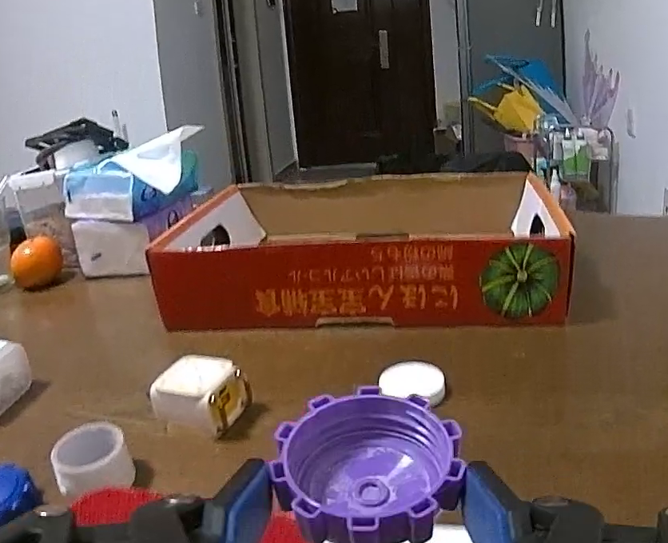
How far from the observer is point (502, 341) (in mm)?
407

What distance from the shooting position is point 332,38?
182.13 inches

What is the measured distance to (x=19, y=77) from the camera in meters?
2.822

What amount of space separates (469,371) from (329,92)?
4.677m

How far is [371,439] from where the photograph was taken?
15.6cm

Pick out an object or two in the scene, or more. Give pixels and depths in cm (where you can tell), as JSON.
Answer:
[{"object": "small white lid", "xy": [412, 381]}, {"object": "purple notched cap", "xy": [367, 481], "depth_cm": 14.3}, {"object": "table", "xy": [606, 413], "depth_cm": 31.4}, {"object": "white block", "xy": [199, 393], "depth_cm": 32.4}, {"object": "open red cardboard box", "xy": [367, 285], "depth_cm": 43.3}, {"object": "white ring", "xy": [93, 457]}]

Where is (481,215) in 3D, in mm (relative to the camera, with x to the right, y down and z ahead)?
(157, -61, 624)

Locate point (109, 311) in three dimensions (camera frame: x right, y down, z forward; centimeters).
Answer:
(-21.5, 3.5, 54.0)

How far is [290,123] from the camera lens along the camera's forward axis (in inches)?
193.52

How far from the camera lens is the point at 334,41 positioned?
4.628 metres

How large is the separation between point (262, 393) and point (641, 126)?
1.703 metres

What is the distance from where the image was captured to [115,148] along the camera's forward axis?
2.348 ft

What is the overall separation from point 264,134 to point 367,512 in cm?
422.1

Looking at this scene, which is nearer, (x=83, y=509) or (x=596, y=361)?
(x=83, y=509)

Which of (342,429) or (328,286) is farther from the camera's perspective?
(328,286)

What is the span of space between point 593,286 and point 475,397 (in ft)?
0.675

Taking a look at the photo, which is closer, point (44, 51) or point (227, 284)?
point (227, 284)

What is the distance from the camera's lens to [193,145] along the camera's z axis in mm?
3147
